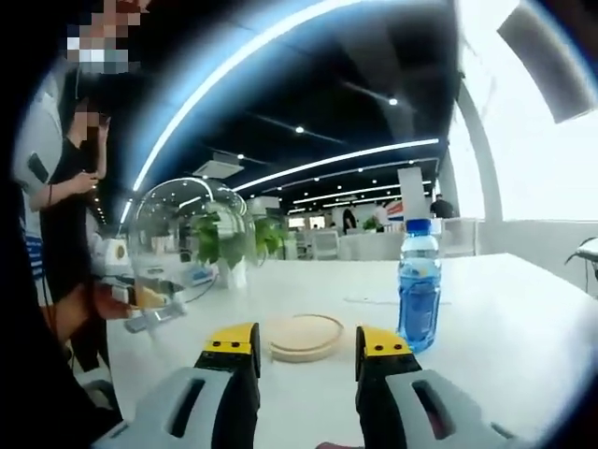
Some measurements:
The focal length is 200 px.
Query: What's the camera's distance to pixel <466, 190>? Tell me briefly.
Result: Depth: 8.2 ft.
Query: Give the depth of pixel <259, 292> relative to the camera. Tell me briefly.
Result: Roughly 2.2 ft from the viewpoint.
Query: Find which of pixel <251, 109> and pixel <298, 170> lies farther from the camera. Tell me briefly.
Result: That would be pixel <298, 170>.
Query: Can you tell how far pixel <373, 115> is from the camera? Tell me briefly.
Result: Approximately 9.1 ft.
